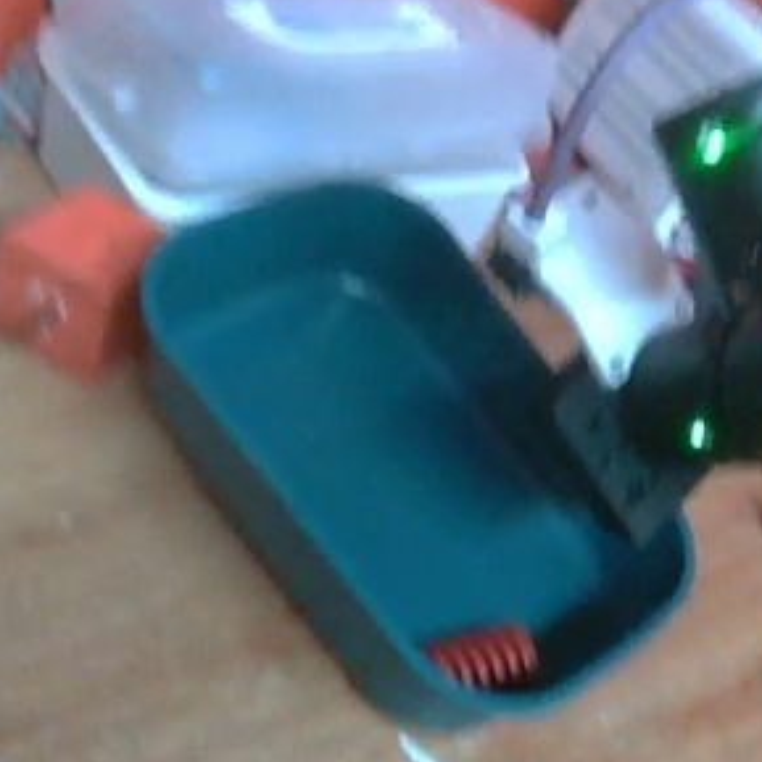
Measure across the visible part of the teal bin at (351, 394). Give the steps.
Actual span: about 16.1 cm
Edges: (259, 557), (528, 341)
Span in pixels = sqrt((528 - 259)^2 + (557 - 341)^2) = 345 px
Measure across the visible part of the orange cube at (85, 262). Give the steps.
Actual span: about 8.1 cm
Edges: (35, 351), (122, 200)
Span in pixels = sqrt((122 - 35)^2 + (351 - 200)^2) = 174 px
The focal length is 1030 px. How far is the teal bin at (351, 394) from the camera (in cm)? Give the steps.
Distance = focal length * actual span / span in pixels = 1030 * 16.1 / 345 = 48.1 cm
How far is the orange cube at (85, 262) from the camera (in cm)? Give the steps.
Distance = focal length * actual span / span in pixels = 1030 * 8.1 / 174 = 47.9 cm
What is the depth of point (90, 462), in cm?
44.7
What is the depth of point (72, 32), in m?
0.516
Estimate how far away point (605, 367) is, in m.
0.387
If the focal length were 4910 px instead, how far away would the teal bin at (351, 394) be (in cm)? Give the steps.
Distance = focal length * actual span / span in pixels = 4910 * 16.1 / 345 = 229.1 cm
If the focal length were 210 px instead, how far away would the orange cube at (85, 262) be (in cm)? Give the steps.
Distance = focal length * actual span / span in pixels = 210 * 8.1 / 174 = 9.8 cm
